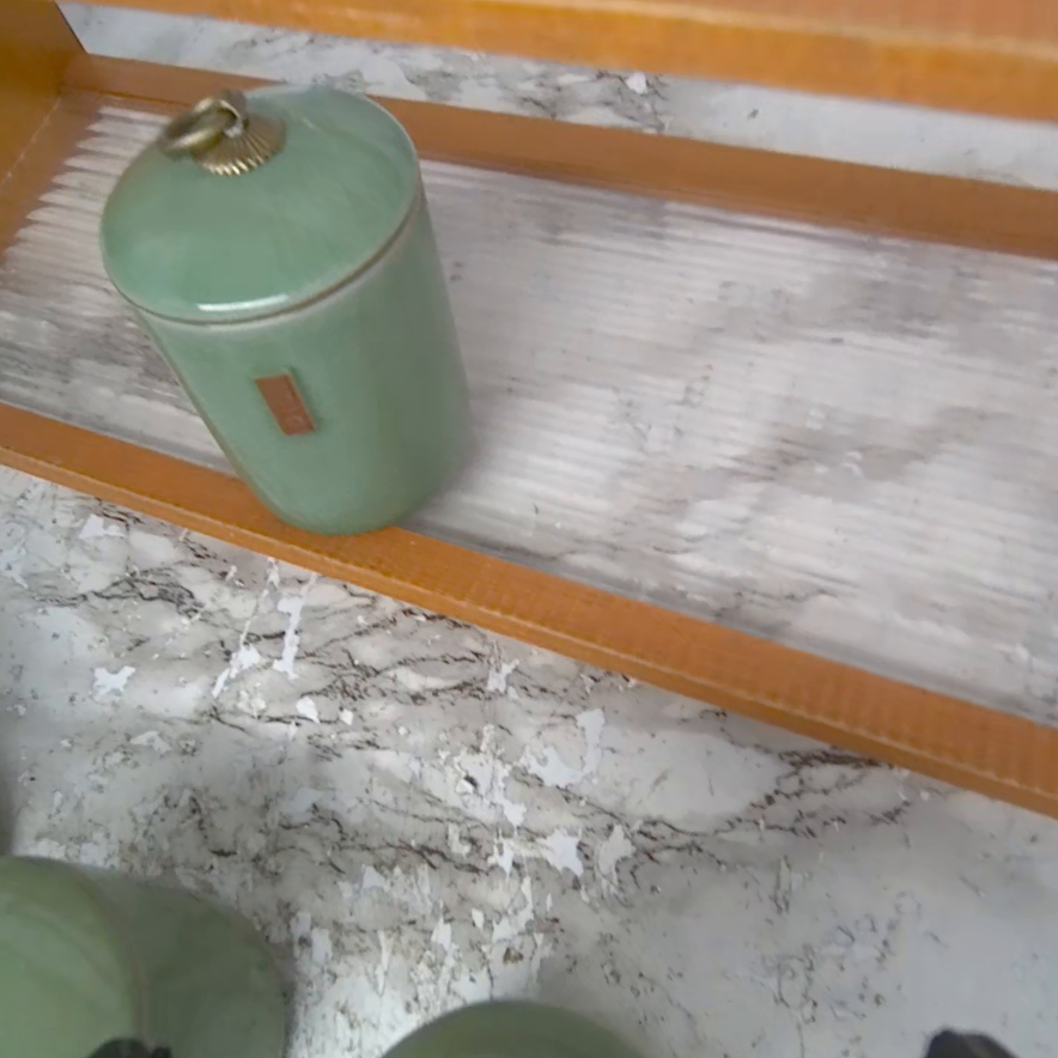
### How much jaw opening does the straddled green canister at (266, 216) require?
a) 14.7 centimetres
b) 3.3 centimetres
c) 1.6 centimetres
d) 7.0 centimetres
d

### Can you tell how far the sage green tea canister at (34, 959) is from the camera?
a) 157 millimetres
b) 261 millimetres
a

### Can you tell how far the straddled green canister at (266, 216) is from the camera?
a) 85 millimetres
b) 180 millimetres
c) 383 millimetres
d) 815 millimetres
b

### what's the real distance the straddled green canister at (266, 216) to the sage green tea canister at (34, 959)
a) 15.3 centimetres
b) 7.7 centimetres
a

